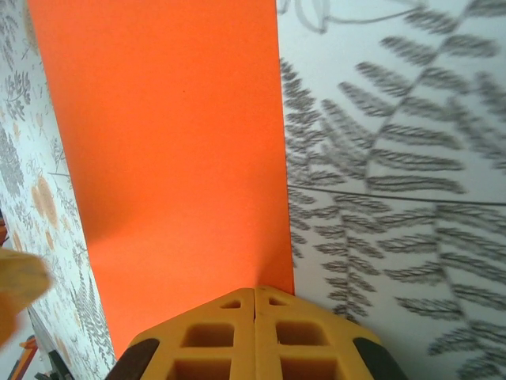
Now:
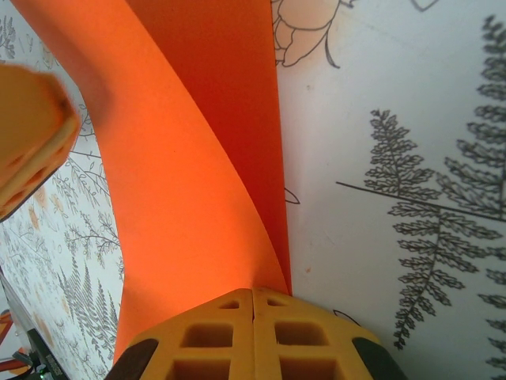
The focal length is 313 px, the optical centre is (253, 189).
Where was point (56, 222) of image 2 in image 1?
[66, 240]
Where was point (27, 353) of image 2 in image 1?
[48, 374]
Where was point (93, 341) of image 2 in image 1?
[100, 350]
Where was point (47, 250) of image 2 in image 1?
[60, 268]
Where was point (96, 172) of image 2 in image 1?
hidden
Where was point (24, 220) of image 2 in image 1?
[42, 243]
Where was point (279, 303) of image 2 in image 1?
on the gripper
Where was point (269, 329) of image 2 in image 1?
on the gripper
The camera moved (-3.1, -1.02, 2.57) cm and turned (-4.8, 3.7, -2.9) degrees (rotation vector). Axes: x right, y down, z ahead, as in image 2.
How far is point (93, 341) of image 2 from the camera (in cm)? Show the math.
Match in image 1: (100, 350)
Lens distortion: small
Corrected for the turn = (100, 350) rotated by (4.8, -3.7, 2.9) degrees = (73, 315)
Shift in y = 315 - 341 = -26 px
Pixels from centre = 315 - 189 = 126 px
Depth = (focal length × move down - pixels from centre × move ahead) / shift = (313 × (-1.02) - 126 × 2.57) / (-26) = (-319.26 - 323.82) / (-26) = -643.08 / (-26) = 24.7 cm
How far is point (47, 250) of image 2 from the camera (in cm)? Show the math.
Match in image 1: (60, 268)
Lens distortion: small
Corrected for the turn = (60, 268) rotated by (4.8, -3.7, 2.9) degrees = (31, 233)
Shift in y = 233 - 250 = -17 px
Pixels from centre = 233 - 189 = 44 px
Depth = (focal length × move down - pixels from centre × move ahead) / shift = (313 × (-1.02) - 44 × 2.57) / (-17) = (-319.26 - 113.08) / (-17) = -432.34 / (-17) = 25.4 cm
